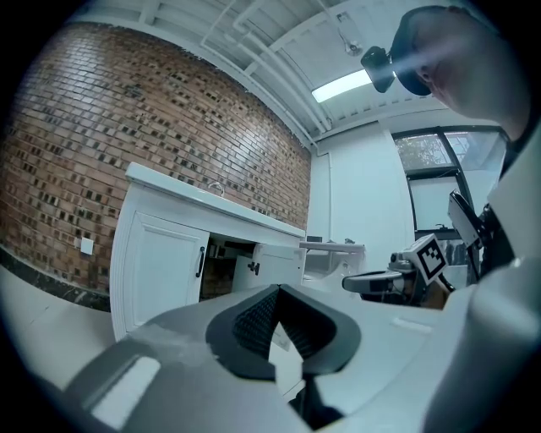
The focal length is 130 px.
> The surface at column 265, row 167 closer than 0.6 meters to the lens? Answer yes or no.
no
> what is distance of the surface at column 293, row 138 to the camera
Around 1.8 meters.
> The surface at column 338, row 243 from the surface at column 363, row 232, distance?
Looks like 0.7 meters.
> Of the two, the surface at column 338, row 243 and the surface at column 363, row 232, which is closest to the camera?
the surface at column 338, row 243
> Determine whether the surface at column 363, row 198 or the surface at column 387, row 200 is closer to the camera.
That would be the surface at column 387, row 200.
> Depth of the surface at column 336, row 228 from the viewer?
It's roughly 1.6 meters from the lens.
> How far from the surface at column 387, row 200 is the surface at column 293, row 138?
Roughly 1.6 meters.
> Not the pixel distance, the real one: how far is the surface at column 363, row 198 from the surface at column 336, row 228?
About 0.5 meters.
